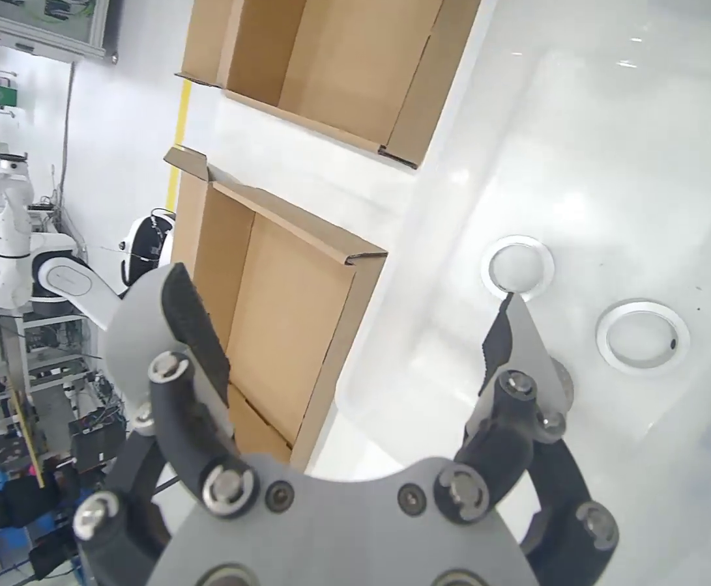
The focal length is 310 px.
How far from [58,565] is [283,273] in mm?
5544

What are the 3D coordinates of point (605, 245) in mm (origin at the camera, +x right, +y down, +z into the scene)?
(167, -32, 206)

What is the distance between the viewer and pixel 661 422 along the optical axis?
0.20 metres

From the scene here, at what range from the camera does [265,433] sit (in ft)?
1.38

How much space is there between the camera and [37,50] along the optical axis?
75.34 inches

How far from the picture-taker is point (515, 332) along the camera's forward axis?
0.10m

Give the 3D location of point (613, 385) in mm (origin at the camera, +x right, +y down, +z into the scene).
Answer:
(178, 64, 214)

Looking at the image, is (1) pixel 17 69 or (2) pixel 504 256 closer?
(2) pixel 504 256

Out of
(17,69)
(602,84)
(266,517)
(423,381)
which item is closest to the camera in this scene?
(266,517)

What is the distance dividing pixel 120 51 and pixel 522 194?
118.30 inches

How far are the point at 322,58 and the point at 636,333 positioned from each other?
36.2 cm

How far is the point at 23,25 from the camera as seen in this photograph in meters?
1.59

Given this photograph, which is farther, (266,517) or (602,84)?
(602,84)

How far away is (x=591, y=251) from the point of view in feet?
0.69

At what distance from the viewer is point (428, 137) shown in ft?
0.83

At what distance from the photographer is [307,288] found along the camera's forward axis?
364mm

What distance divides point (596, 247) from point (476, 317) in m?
0.10
